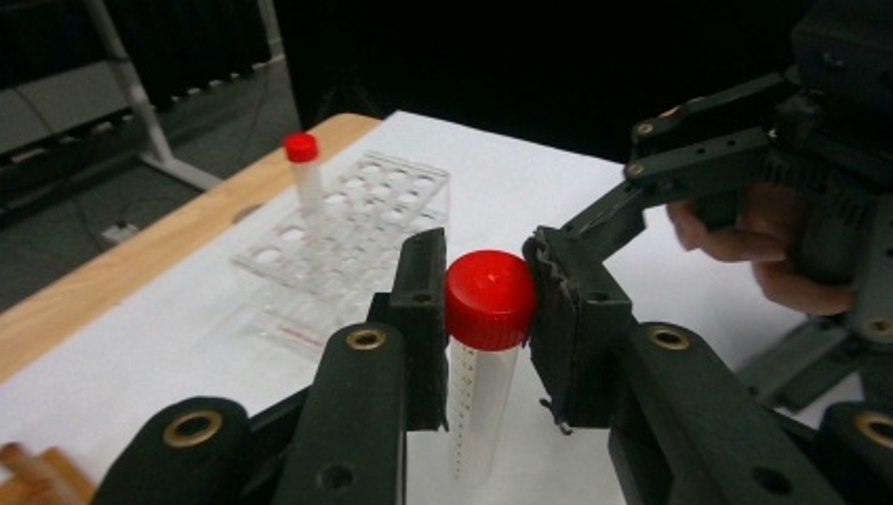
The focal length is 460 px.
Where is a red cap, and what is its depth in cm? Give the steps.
Position in the image: (491, 297)
Edge pixels: (489, 251), (489, 350)
Apparent size = 350 - 251 = 99 px
True size: about 1.9 cm
Distance from the camera = focal length * true size / apparent size = 460 * 1.9 / 99 = 8.8 cm
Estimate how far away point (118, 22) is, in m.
1.79
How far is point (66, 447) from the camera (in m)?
0.27
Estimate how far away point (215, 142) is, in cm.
183.2
